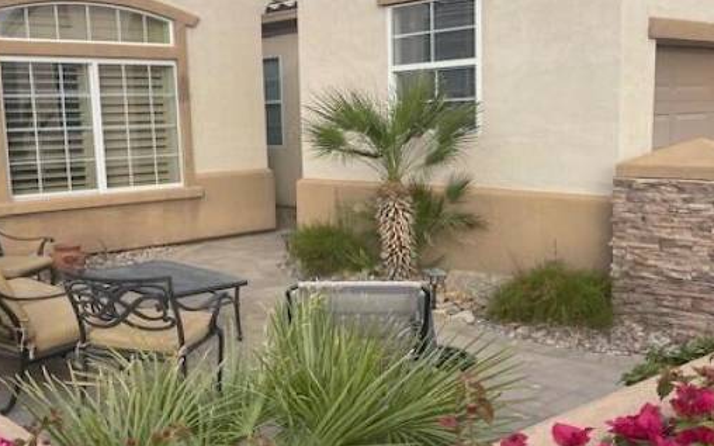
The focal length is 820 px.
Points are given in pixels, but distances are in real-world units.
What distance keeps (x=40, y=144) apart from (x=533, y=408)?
737 centimetres

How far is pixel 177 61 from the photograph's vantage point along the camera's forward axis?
11.3 meters

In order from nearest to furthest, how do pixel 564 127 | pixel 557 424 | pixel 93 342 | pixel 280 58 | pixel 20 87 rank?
pixel 557 424, pixel 93 342, pixel 564 127, pixel 20 87, pixel 280 58

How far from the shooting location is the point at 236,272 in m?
9.78

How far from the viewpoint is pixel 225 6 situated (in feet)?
38.7

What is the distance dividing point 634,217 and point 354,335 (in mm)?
3883

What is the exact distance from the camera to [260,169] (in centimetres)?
1242

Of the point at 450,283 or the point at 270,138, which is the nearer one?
the point at 450,283

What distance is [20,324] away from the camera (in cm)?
510

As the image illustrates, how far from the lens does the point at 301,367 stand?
11.6ft

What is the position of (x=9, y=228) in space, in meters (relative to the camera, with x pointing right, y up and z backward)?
(-4.32, -0.07, -9.81)

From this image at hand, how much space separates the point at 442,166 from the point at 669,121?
2330 mm

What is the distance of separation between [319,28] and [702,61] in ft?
14.0

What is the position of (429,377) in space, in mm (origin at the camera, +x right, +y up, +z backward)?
(311, -675, -3630)

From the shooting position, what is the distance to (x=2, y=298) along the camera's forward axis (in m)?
5.01

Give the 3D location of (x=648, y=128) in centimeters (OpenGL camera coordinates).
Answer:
(271, 88, -795)

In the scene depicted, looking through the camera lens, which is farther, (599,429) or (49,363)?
(49,363)

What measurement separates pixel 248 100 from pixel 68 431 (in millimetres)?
9595

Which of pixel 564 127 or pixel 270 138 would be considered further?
pixel 270 138

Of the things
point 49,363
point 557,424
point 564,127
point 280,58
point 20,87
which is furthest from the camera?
point 280,58

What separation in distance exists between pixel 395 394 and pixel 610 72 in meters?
5.08

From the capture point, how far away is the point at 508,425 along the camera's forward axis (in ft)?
13.3

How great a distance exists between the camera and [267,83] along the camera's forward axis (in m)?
14.5
